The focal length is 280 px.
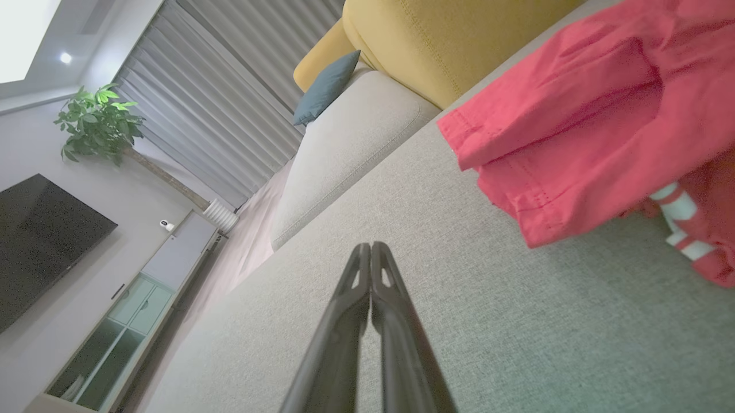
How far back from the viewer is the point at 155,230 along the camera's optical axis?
290.4 cm

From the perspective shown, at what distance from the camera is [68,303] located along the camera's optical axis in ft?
6.450

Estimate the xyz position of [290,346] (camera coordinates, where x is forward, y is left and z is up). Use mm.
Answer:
(287, 79, -119)

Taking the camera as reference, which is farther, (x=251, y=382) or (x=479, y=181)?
(x=251, y=382)

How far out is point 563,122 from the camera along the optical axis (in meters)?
0.133

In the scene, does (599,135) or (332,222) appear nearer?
(599,135)

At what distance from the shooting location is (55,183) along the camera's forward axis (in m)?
2.353

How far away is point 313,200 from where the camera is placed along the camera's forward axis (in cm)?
70.2

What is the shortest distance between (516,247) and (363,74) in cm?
164.2

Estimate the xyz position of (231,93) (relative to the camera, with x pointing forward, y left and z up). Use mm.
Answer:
(3405, 1661, 1654)

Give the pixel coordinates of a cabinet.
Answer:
(126, 310)

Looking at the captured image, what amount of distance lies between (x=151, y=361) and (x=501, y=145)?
2.840 meters

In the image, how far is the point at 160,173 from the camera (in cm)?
317.6

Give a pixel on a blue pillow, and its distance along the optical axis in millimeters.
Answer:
[328, 86], 1608 millimeters

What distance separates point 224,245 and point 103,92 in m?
1.979

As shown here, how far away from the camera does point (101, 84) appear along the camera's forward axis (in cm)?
312.0

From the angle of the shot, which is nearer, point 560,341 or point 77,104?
point 560,341

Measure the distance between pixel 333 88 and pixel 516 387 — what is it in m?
1.720

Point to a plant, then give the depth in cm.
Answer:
[97, 120], 265.3 cm

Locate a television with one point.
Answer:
[41,241]

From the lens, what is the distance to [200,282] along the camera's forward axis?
2.722 metres
